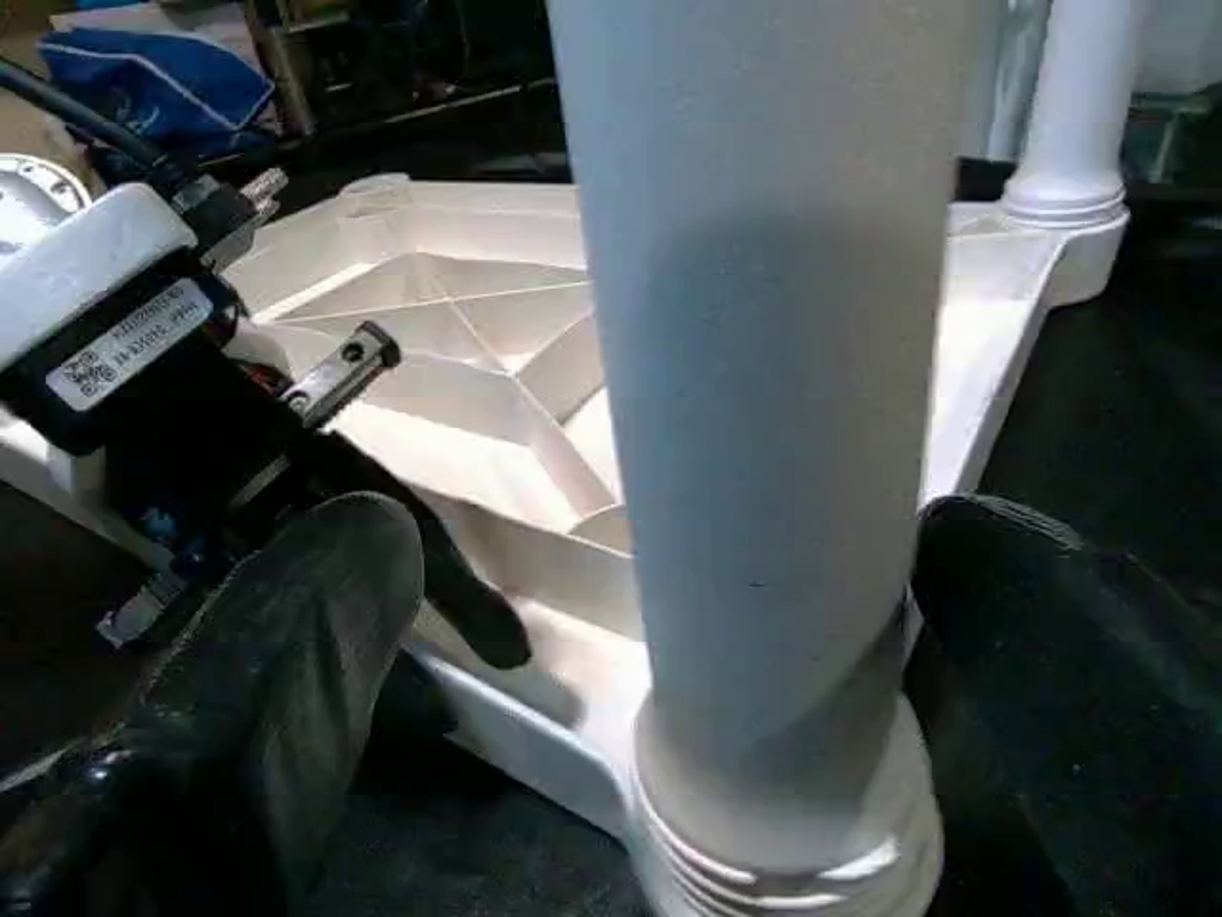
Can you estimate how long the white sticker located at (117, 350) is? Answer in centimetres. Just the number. 4.2
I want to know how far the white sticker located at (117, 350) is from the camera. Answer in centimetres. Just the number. 18.0
